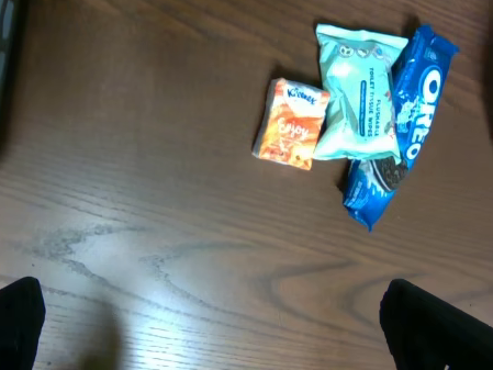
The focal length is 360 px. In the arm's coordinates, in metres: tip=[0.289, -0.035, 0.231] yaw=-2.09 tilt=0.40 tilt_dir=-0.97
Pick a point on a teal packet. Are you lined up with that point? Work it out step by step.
Teal packet: at (359, 53)
Spot straight below the gripper: (162, 183)
Error right in the image ≈ 0.169 m
Error up in the image ≈ 0.117 m
Image right, in the arm's axes = (cos(yaw), sin(yaw)) = (cos(-2.09), sin(-2.09)) = (-0.496, -0.868)
Image up, in the arm's axes = (-sin(yaw), cos(yaw)) = (0.868, -0.496)
Move = error right × image right + error up × image up = 0.169 × (-0.496, -0.868) + 0.117 × (0.868, -0.496) = (0.018, -0.205) m
Goal = tip + move = (0.289, -0.035) + (0.018, -0.205) = (0.307, -0.240) m
Length of the move = √(0.018² + (-0.205)²) = 0.206 m
Lined up (within 0.02 m)? 0.206 ≥ 0.02, so no
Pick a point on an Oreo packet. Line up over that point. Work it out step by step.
Oreo packet: at (377, 176)
Spot straight below the gripper: (162, 183)
Error right in the image ≈ 0.198 m
Error up in the image ≈ 0.008 m
Image right, in the arm's axes = (cos(yaw), sin(yaw)) = (cos(-2.09), sin(-2.09)) = (-0.496, -0.868)
Image up, in the arm's axes = (-sin(yaw), cos(yaw)) = (0.868, -0.496)
Move = error right × image right + error up × image up = 0.198 × (-0.496, -0.868) + 0.008 × (0.868, -0.496) = (-0.091, -0.176) m
Goal = tip + move = (0.289, -0.035) + (-0.091, -0.176) = (0.198, -0.211) m
Length of the move = √((-0.091)² + (-0.176)²) = 0.198 m
Already lined up (within 0.02 m)? 0.198 ≥ 0.02, so no
